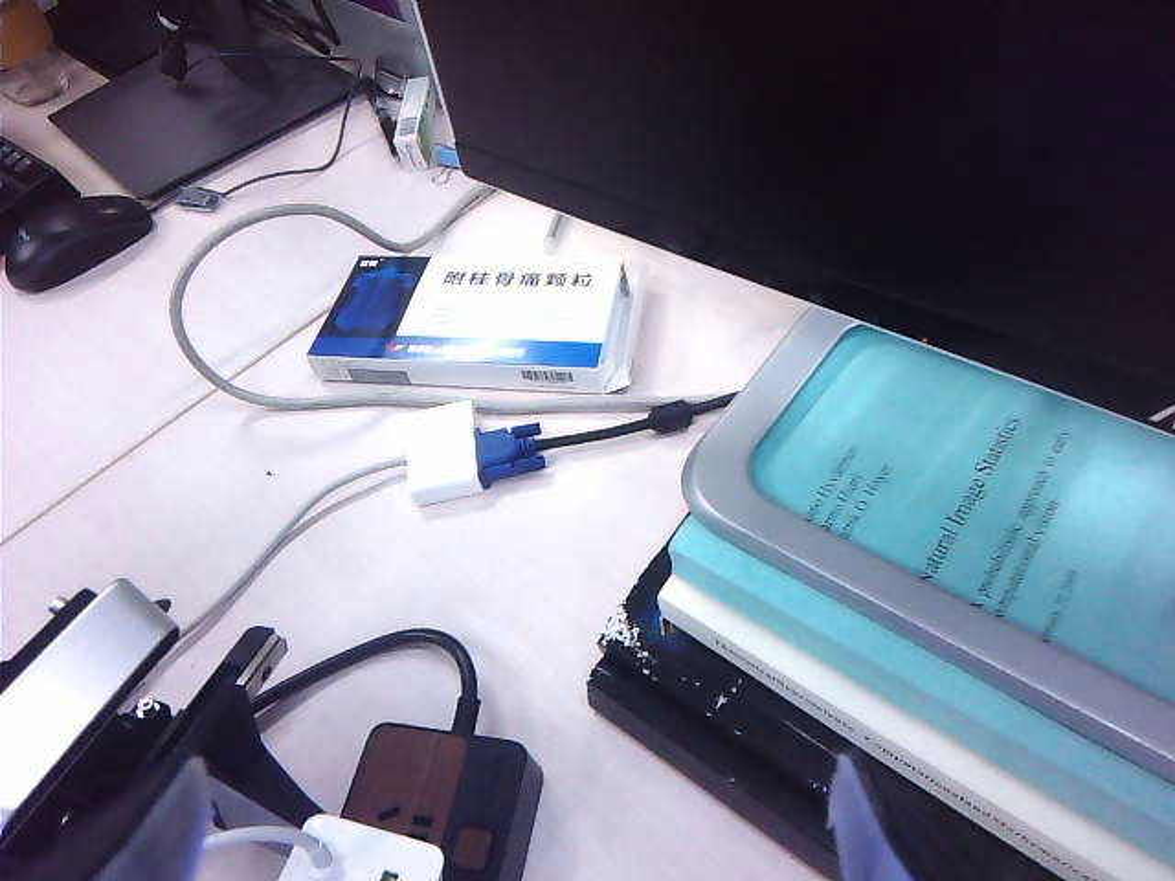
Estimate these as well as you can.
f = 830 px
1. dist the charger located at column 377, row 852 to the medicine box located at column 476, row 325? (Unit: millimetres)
335 millimetres
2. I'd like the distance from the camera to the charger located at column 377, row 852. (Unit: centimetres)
25.5 centimetres
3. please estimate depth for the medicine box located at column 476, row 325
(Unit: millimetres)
525 millimetres
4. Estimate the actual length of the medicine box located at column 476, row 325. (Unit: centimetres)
20.2 centimetres
